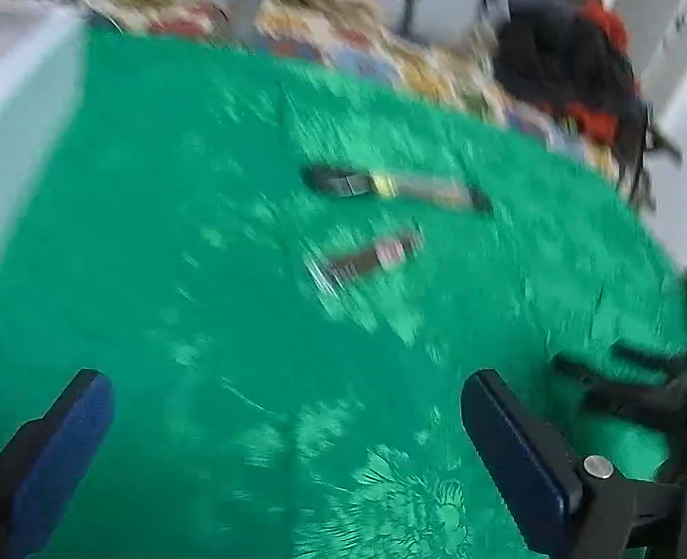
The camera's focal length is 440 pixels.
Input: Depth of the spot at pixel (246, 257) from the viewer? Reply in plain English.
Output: I'd say 30.5 centimetres.
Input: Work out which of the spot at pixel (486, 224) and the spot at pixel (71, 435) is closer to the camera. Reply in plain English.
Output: That would be the spot at pixel (71, 435).
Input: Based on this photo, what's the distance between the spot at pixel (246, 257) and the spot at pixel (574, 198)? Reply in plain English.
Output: About 55.6 centimetres apart.
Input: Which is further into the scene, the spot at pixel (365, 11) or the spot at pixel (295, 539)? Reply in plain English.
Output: I think the spot at pixel (365, 11).
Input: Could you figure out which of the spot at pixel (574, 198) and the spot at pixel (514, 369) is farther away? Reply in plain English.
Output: The spot at pixel (574, 198) is farther.
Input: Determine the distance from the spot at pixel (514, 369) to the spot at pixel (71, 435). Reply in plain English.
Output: That's roughly 31.9 centimetres.
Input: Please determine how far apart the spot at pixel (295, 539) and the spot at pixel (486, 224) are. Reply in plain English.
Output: ~36.6 centimetres
